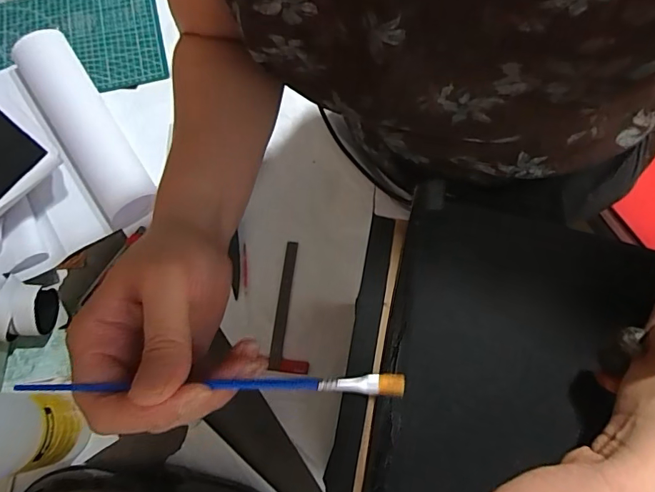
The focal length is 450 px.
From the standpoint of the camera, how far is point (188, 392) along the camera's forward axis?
192mm

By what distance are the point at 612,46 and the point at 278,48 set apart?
0.613 ft

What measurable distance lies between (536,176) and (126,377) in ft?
1.197

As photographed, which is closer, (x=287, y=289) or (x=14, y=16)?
(x=287, y=289)

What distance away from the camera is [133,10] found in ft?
2.460

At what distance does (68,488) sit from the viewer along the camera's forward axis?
1.631ft

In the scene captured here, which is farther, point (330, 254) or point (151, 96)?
point (151, 96)

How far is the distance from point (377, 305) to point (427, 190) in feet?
0.209

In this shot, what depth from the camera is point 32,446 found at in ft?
1.491

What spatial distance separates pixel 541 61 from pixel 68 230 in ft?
2.011

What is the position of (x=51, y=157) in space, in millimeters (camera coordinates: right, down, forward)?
(-356, -114, 598)

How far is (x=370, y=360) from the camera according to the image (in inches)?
8.58

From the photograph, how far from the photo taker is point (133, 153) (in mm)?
641

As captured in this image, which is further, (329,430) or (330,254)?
(330,254)

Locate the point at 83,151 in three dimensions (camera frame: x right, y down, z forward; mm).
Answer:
(-344, -133, 653)

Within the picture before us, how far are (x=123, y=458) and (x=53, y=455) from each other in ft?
0.257

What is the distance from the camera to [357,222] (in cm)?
63.5

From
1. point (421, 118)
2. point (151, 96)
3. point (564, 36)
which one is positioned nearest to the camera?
point (564, 36)

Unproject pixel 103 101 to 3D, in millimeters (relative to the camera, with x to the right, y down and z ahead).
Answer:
(-330, -213, 678)

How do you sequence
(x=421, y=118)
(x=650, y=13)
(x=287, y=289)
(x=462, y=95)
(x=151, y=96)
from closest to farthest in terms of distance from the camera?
(x=650, y=13) → (x=462, y=95) → (x=421, y=118) → (x=287, y=289) → (x=151, y=96)

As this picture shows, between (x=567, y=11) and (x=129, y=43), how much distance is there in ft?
2.348

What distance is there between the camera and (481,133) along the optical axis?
291 mm

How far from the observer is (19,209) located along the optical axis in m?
0.618
